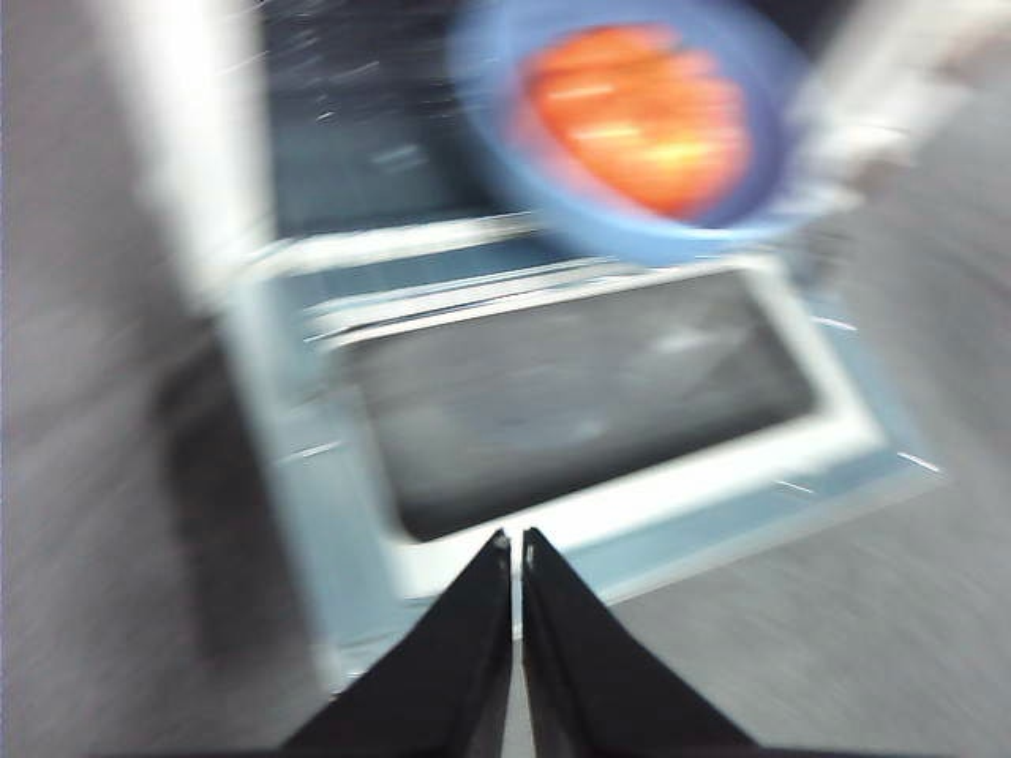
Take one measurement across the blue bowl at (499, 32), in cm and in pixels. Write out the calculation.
Real size ≈ 14.9 cm
Edges: (473, 132), (804, 132)
Apparent size = 804 − 473 = 331 px
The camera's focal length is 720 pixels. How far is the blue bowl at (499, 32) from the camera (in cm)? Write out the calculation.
Distance from the camera = focal length × real size / apparent size = 720 × 14.9 / 331 = 32.4 cm
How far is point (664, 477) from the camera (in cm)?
30.4
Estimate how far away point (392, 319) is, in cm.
32.1
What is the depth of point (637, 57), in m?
0.30
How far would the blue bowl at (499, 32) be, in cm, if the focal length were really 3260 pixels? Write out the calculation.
Distance from the camera = focal length × real size / apparent size = 3260 × 14.9 / 331 = 146.7 cm
